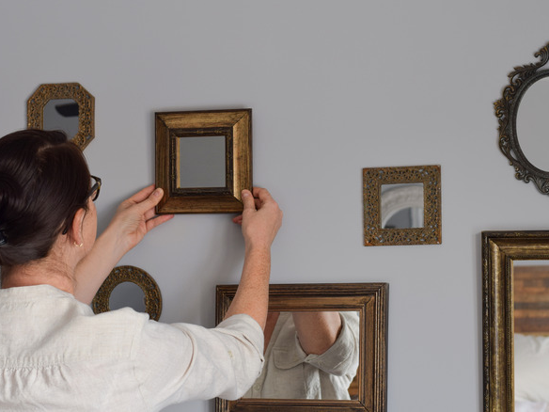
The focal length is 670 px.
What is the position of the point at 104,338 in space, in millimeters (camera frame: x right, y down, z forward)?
(-302, 235, 1191)

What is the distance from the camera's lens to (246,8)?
1.82 metres

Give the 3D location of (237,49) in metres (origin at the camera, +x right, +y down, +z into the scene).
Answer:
(-0.10, -0.43, 1.82)

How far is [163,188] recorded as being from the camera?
72.5 inches

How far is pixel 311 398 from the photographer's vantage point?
1748 mm

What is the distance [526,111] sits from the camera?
1.68 meters

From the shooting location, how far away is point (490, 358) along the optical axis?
1661mm

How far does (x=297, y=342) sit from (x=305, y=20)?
0.86 metres

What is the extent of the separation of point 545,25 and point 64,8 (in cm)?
132

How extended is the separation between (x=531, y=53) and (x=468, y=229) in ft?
1.55

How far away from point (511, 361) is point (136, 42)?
1.31 meters

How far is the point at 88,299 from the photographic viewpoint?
5.74ft

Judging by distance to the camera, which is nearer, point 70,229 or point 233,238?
point 70,229

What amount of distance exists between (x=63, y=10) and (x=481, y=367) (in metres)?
1.51

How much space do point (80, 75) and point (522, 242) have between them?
128 cm

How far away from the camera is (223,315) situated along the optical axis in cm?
180

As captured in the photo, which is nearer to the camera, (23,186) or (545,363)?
(23,186)

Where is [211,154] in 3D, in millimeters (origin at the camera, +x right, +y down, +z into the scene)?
(-171, -140, 1822)

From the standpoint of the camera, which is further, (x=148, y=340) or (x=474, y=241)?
(x=474, y=241)

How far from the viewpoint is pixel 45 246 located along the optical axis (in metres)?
1.28

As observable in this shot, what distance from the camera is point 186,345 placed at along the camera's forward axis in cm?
128
